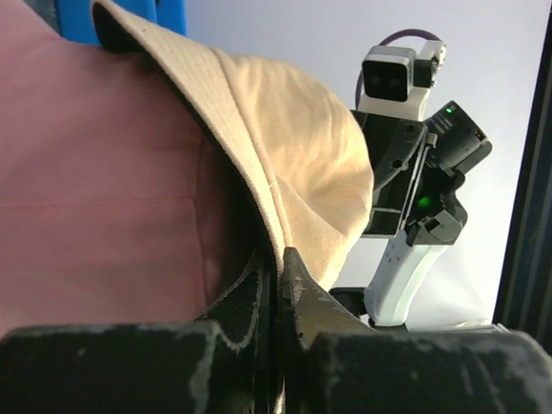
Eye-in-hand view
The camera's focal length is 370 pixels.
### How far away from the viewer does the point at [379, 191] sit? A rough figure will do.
31 centimeters

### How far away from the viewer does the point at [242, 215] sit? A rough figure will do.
15 centimeters

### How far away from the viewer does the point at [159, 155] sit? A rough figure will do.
15 centimeters

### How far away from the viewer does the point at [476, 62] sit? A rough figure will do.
83 centimeters

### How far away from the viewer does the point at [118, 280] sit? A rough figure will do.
15 centimeters

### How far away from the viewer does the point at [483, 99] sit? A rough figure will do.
86 centimeters

